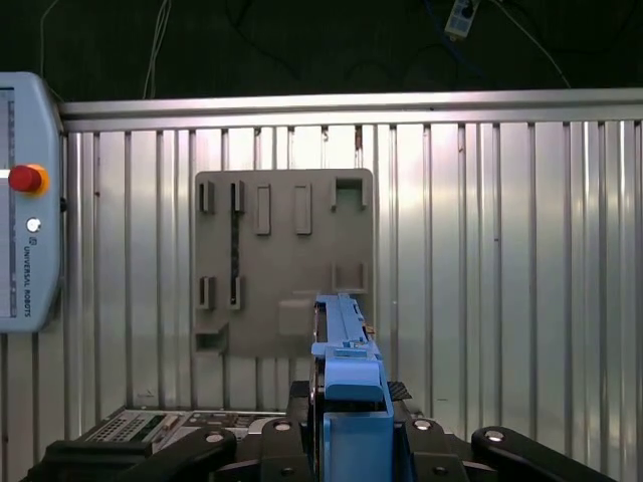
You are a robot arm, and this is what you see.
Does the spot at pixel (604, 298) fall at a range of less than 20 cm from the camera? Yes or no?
no
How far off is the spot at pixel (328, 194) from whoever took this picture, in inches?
18.0 in
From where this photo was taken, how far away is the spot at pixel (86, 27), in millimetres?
1359 mm
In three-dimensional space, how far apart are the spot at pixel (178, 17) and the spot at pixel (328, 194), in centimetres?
123.6 cm
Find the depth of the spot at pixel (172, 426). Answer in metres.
0.421 m
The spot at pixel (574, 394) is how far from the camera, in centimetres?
45.1 cm
